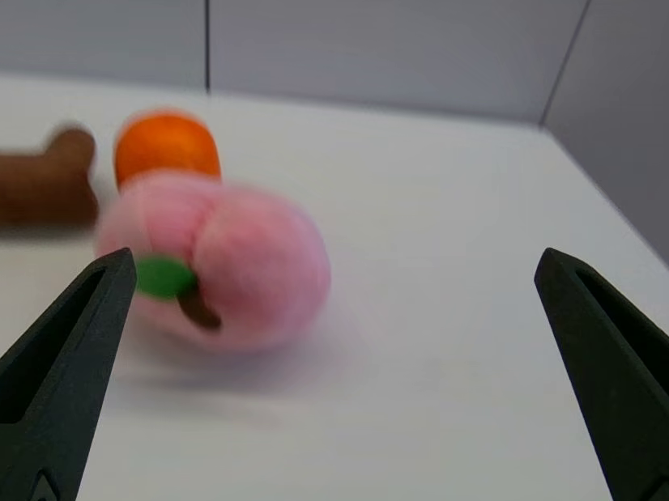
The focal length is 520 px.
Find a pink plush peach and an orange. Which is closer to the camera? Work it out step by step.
Pink plush peach: at (236, 232), depth ≈ 22.1 cm
Orange: at (164, 141), depth ≈ 33.6 cm
Compare the depths: 22.1 < 33.6
Closer to the camera: pink plush peach
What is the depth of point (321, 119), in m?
0.564
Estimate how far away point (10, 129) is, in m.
0.486
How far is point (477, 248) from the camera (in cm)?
37.7
